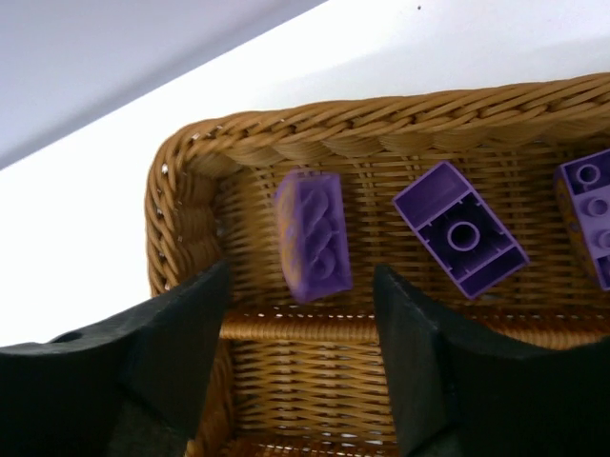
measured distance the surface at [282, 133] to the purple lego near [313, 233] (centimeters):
5
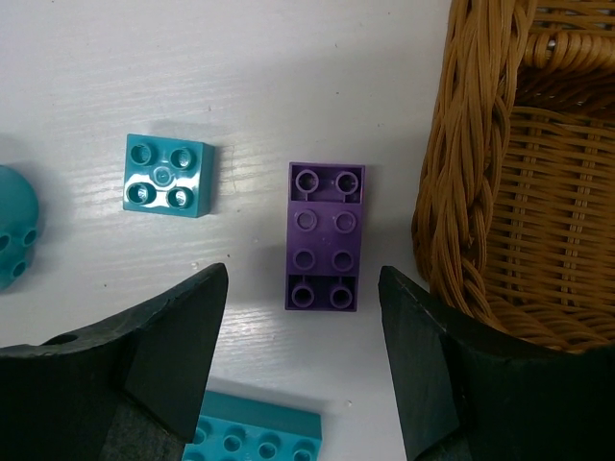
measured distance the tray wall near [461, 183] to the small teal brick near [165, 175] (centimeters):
11
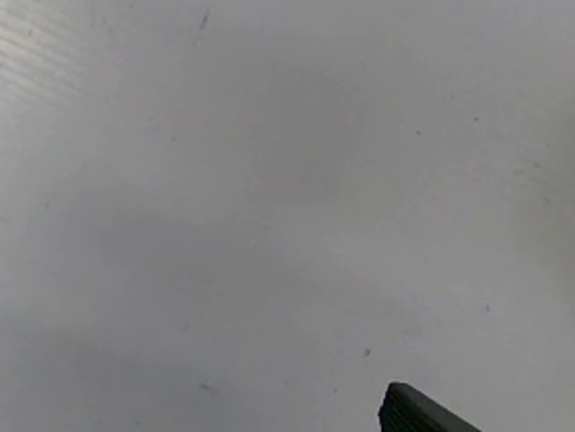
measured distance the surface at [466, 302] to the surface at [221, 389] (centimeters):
12
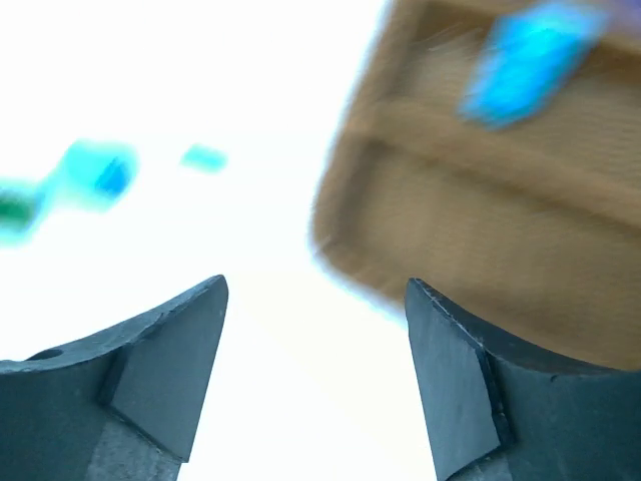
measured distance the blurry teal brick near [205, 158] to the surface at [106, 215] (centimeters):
10
